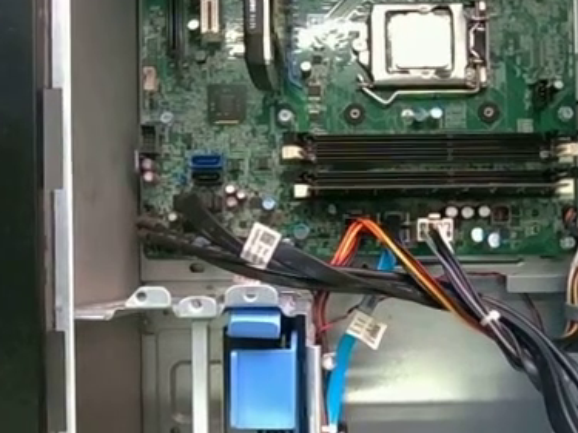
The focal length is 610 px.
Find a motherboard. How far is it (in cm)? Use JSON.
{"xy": [359, 51], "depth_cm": 34.0}
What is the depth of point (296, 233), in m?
0.334
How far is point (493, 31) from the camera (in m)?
0.341
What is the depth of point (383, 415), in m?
0.358
